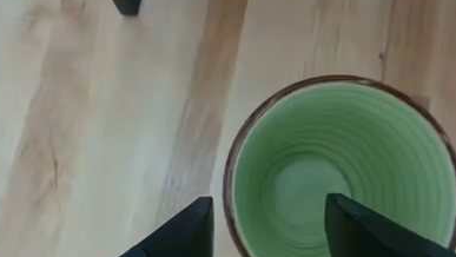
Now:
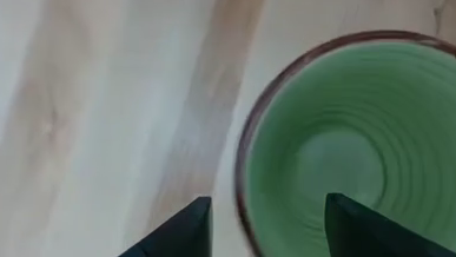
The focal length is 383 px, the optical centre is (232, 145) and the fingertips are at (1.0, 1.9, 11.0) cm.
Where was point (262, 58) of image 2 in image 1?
[237, 102]
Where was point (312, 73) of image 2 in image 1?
[279, 111]
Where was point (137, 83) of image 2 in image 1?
[130, 130]
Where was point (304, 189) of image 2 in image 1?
[283, 211]
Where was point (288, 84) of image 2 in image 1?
[259, 121]
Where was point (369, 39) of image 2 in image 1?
[319, 82]
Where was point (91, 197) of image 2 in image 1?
[92, 234]
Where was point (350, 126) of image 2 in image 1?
[317, 155]
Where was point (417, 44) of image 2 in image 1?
[358, 84]
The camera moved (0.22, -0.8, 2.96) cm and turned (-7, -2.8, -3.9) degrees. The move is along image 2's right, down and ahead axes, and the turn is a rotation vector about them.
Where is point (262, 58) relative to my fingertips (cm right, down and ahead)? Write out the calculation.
In image 1: (237, 102)
Lens distortion: small
Without the rotation = (237, 102) rotated by (7, 2.8, 3.9) degrees = (261, 55)
Shift in y = 55 − 58 = -3 px, too small to triangulate
Estimated depth ≈ 22.1 cm
Right of the camera = (x − centre x) × depth / focal length = (262 − 232) × 22.1 / 383 = 1.7 cm
Down from the camera = (y − centre y) × depth / focal length = (58 − 145) × 22.1 / 383 = -5.0 cm
From the fingertips = (right, down, depth) − fingertips = (1.7, -5.0, 22.1) − (1.0, 1.9, 11.0) = (0.7, -6.9, 11.1) cm
Is that point where the fingertips would close? no
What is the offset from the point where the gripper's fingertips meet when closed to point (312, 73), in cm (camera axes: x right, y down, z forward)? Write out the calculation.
In image 1: (279, 111)
Lens distortion: small
Without the rotation = (279, 111) rotated by (7, 2.8, 3.9) degrees = (303, 67)
Shift in x = 303 − 312 = -9 px, too small to triangulate
Estimated depth ≈ 12.2 cm
Right of the camera = (x − centre x) × depth / focal length = (312 − 232) × 12.2 / 383 = 2.5 cm
Down from the camera = (y − centre y) × depth / focal length = (73 − 145) × 12.2 / 383 = -2.3 cm
From the fingertips = (right, down, depth) − fingertips = (2.5, -2.3, 12.2) − (1.0, 1.9, 11.0) = (1.5, -4.2, 1.2) cm
Is that point where the fingertips would close? no
